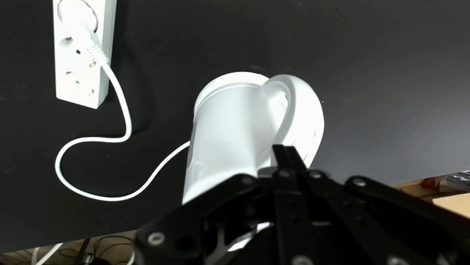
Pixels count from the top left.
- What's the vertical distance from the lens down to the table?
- around 0.335m
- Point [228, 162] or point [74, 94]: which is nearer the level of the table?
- point [74, 94]
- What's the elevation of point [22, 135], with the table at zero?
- around 0.000m
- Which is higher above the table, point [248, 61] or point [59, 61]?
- point [59, 61]
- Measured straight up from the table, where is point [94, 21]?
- around 0.043m
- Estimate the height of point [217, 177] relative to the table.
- around 0.181m
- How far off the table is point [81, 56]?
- around 0.025m
